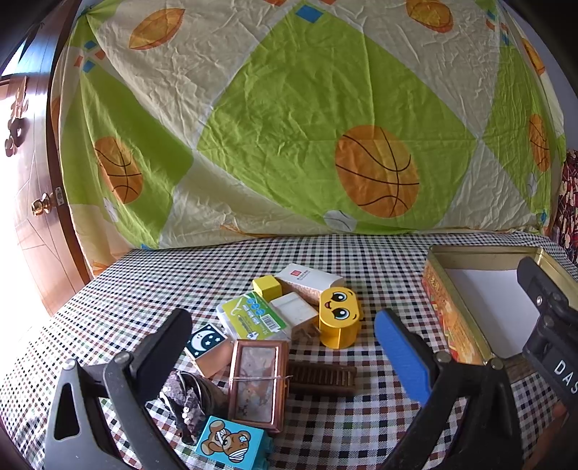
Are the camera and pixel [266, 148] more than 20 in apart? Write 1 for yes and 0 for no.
0
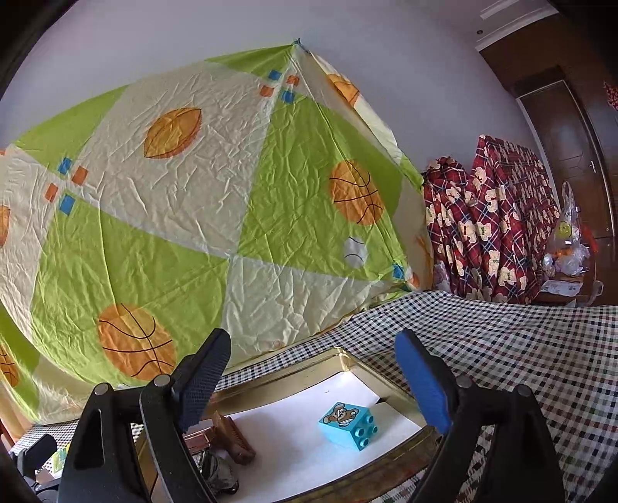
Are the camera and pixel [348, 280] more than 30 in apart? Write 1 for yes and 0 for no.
0
